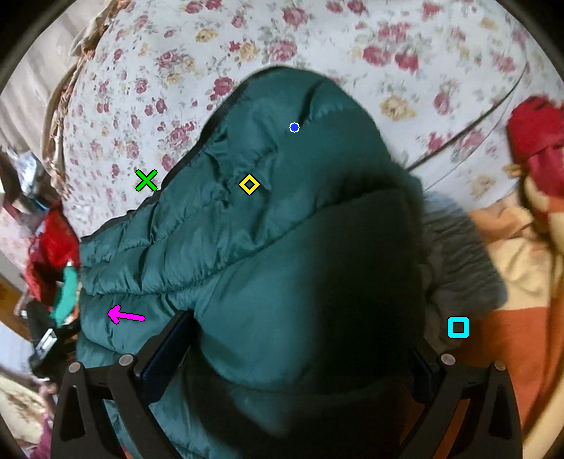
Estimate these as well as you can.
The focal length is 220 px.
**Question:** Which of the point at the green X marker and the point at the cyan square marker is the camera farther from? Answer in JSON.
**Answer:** {"answer": "point at the green X marker"}

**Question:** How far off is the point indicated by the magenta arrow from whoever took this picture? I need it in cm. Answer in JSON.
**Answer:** {"answer_cm": 11.6}

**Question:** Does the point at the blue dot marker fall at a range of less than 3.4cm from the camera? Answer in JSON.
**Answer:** {"answer": false}

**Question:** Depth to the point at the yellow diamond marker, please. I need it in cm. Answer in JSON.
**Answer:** {"answer_cm": 8.5}

